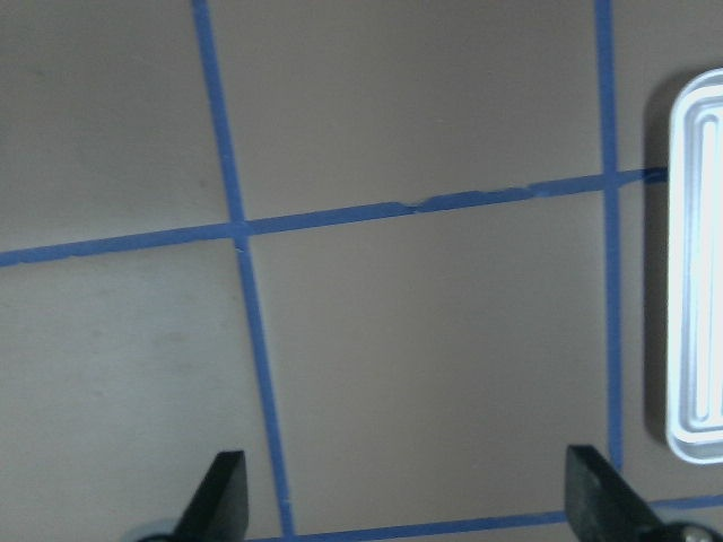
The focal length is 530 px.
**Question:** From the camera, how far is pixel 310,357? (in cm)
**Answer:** 36.6 cm

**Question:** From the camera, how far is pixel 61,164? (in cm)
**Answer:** 34.2 cm

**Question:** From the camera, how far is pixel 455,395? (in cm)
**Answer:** 36.9 cm

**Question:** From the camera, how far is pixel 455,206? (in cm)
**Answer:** 34.0 cm

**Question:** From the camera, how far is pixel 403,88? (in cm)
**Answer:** 32.4 cm

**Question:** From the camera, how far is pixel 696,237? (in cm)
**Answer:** 33.8 cm

